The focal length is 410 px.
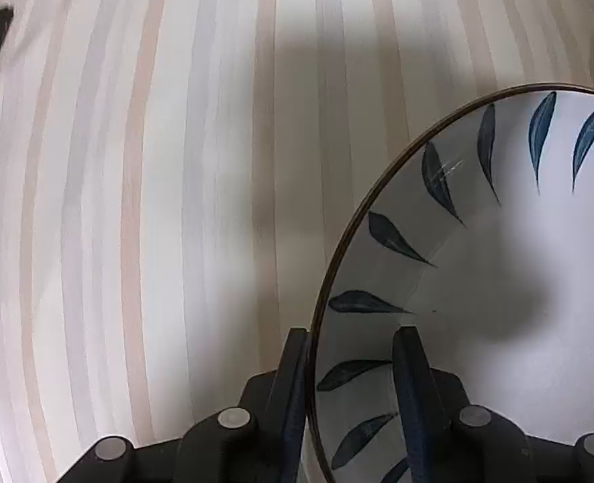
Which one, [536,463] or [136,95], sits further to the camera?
[136,95]

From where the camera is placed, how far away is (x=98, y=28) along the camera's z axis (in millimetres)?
245

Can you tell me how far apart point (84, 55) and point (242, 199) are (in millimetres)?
161

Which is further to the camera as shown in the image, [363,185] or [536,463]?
[363,185]

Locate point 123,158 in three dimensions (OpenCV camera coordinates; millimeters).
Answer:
(-105, -48, 231)

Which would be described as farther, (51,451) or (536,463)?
(51,451)

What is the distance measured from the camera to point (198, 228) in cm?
22.3

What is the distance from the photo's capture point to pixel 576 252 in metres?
0.124

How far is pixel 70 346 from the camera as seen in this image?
0.220 meters

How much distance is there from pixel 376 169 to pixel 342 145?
0.92 inches

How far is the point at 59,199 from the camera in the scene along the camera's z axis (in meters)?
0.230

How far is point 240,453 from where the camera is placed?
2.81 inches

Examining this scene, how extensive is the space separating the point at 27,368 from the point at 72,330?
49 mm

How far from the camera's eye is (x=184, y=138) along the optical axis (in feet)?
0.759

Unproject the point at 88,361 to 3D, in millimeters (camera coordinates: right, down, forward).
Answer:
(-125, 70, 218)

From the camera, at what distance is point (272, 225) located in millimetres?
223

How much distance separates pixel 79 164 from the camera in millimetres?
232

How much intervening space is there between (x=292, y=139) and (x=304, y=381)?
160 mm

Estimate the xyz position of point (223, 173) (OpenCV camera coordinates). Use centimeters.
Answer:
(-4.1, -3.7, 22.8)

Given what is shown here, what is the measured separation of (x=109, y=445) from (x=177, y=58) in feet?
0.759

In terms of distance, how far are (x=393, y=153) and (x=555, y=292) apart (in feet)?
0.409
